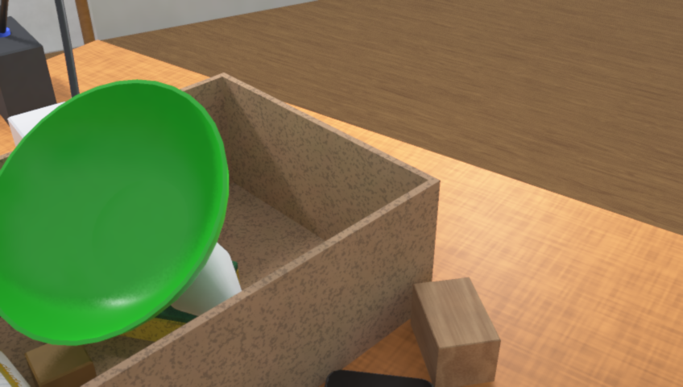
**0.29 meters: is the bowl located at (109,211) farther than that from the camera? Reply YES or NO.**
YES

**the depth at the spot at pixel (10,8)? Use a full sentence.**
The spot at pixel (10,8) appears at a camera distance of 1.669 meters.

**How much is the distance from the bowl located at (109,211) to the block located at (454,333)? Use a full sentence.**
The distance separating the bowl located at (109,211) and the block located at (454,333) is roughly 0.265 meters.

**How far back from the lens is the block located at (454,333)? Use a full sentence.**
In this image, the depth of the block located at (454,333) is roughly 0.512 meters.

**Could you estimate how far the spot at pixel (14,310) is from the camera? Use a full sentence.**
From the lens, the spot at pixel (14,310) is about 0.479 meters away.

